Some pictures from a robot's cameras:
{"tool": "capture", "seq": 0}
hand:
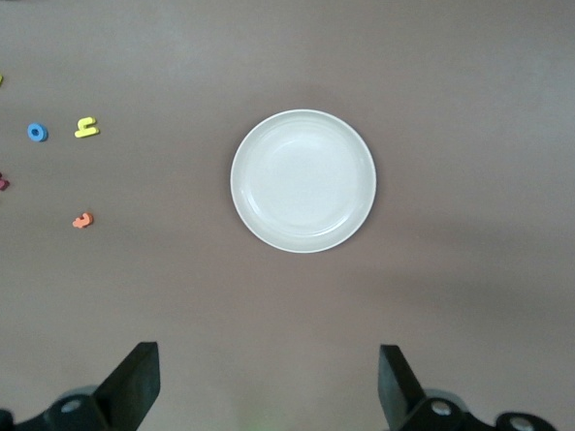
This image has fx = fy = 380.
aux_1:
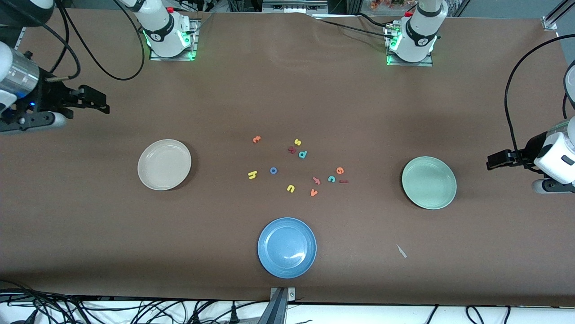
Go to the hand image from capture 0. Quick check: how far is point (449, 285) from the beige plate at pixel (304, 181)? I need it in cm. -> 26.6 centimetres
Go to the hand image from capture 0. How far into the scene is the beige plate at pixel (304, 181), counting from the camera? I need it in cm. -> 53.3 centimetres
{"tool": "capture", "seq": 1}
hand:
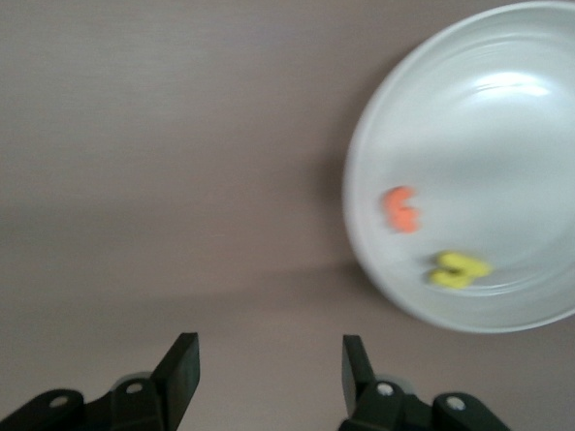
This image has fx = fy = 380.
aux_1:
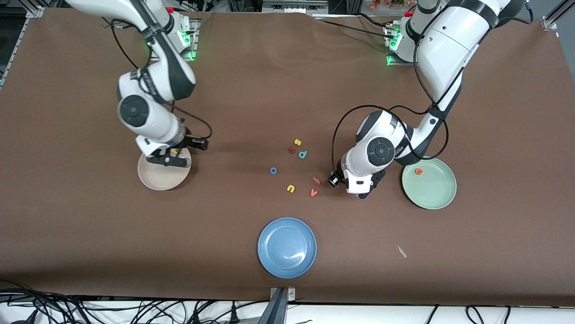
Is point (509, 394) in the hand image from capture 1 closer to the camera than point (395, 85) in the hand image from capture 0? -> Yep
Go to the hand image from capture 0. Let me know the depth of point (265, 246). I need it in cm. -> 56.8 centimetres
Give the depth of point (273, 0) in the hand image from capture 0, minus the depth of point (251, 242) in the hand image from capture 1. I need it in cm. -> 21.6 centimetres
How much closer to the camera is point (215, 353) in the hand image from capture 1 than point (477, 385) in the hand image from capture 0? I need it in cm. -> 28.9 centimetres
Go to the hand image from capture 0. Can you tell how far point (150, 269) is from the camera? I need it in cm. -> 60.0 centimetres
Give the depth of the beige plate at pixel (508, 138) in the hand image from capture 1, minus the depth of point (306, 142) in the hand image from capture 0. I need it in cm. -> -28.5 centimetres
